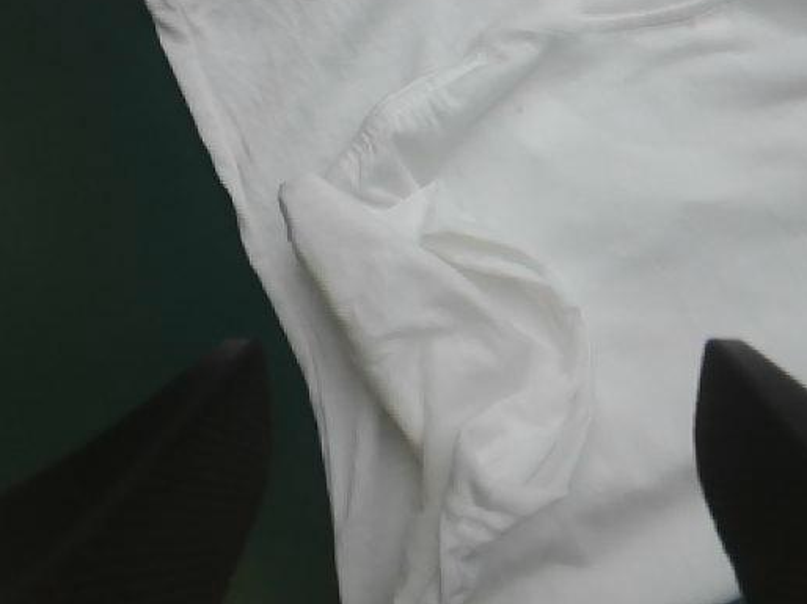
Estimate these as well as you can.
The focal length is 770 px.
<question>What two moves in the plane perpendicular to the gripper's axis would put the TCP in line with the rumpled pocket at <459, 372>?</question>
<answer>left by 0.8 cm, down by 8.2 cm</answer>
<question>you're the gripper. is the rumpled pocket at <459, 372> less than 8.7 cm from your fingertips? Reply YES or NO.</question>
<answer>NO</answer>
